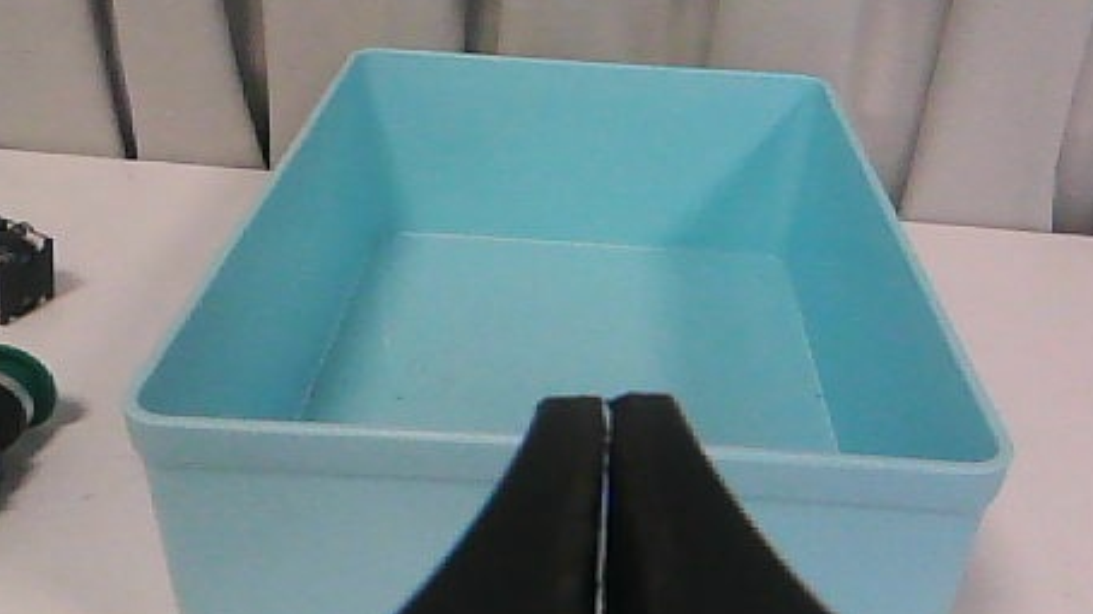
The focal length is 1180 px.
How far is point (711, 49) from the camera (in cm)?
63.4
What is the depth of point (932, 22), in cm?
64.3
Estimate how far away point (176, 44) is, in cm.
63.8
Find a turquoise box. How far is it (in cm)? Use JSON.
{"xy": [564, 372], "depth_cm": 51.2}
